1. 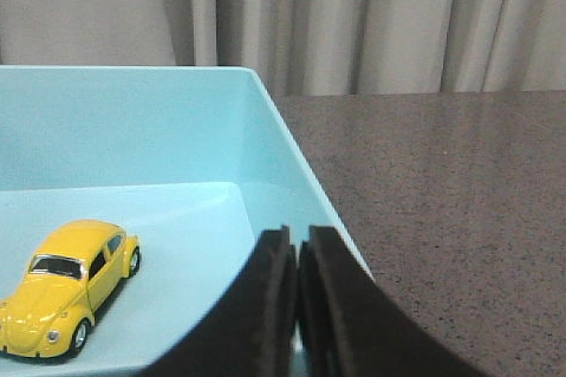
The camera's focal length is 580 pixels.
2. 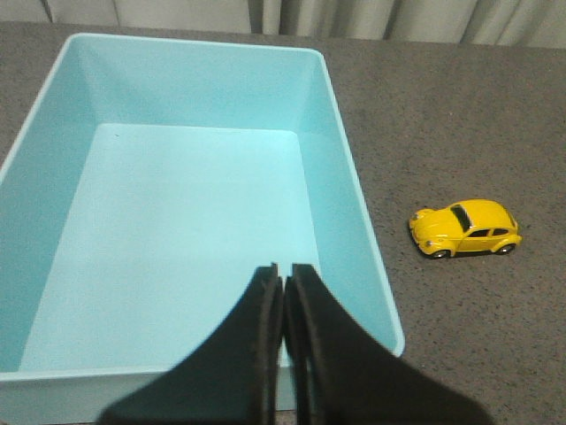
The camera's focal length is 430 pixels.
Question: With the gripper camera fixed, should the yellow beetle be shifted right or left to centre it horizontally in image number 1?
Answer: right

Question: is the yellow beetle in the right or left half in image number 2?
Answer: right

